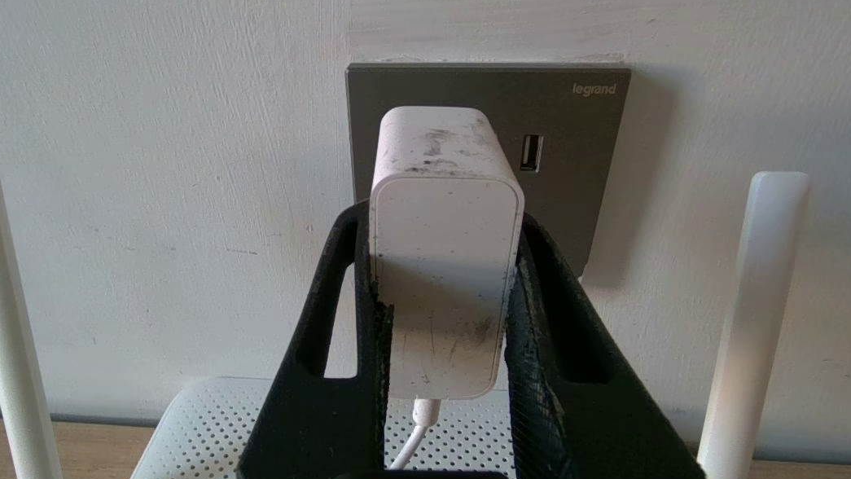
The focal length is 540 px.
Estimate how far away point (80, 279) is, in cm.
22.9
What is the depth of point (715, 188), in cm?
19.0
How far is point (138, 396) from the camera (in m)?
0.267
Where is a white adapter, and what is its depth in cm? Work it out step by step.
Position in the image: (446, 198)
Edges: (369, 251), (514, 255)
Apparent size = √((514 - 369)² + (255 - 251)²) = 145 px
True size ≈ 2.9 cm
Depth = focal length · true size / apparent size = 540 · 2.9 / 145 = 10.8 cm
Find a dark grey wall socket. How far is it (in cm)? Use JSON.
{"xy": [551, 104], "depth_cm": 17.0}
